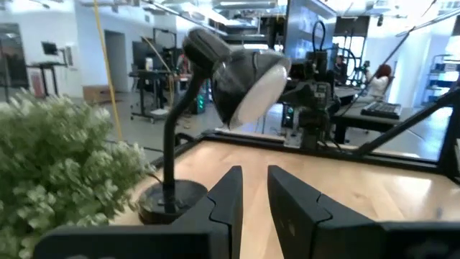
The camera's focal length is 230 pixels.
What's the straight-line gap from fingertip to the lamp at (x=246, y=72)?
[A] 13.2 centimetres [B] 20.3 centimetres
[B]
